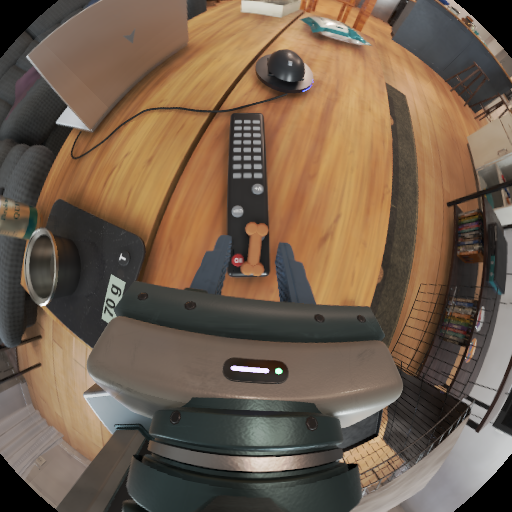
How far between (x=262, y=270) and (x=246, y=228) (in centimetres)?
4.5

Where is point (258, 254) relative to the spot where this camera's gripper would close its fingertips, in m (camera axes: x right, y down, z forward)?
(0.004, 0.004, 0.029)

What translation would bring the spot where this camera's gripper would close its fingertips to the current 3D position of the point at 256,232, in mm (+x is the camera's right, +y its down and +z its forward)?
(2, -17, 28)

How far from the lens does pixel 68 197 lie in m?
0.201

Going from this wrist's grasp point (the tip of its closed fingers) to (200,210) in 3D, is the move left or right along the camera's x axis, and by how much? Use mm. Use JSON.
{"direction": "left", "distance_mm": 64}

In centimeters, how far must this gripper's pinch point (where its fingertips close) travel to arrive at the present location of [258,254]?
2.9

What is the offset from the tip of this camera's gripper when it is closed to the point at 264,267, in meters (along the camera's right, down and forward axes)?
(0.011, 0.018, 0.038)

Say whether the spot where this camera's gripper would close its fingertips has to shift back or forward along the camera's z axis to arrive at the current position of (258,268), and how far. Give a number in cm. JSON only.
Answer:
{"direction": "forward", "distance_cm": 2.8}

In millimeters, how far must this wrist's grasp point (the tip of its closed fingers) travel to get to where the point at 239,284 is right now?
67

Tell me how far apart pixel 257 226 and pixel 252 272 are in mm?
46

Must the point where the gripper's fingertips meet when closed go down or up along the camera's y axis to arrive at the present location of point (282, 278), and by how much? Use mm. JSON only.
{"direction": "down", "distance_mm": 20}

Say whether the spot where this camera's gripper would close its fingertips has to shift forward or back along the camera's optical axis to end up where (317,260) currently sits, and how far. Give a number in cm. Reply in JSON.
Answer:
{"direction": "forward", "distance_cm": 6.1}

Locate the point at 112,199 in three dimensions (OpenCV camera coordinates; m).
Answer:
(-0.195, -0.077, 0.207)

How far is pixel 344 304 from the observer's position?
22.3 centimetres

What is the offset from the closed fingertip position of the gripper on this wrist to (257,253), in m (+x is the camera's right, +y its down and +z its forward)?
(0.003, 0.003, 0.028)

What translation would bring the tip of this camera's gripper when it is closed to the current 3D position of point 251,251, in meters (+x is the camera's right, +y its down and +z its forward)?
(-0.003, 0.001, 0.028)

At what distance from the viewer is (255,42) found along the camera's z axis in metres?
0.246

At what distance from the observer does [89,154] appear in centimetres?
20.8

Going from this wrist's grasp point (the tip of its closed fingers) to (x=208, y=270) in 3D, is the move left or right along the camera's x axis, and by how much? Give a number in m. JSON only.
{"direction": "left", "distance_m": 0.026}
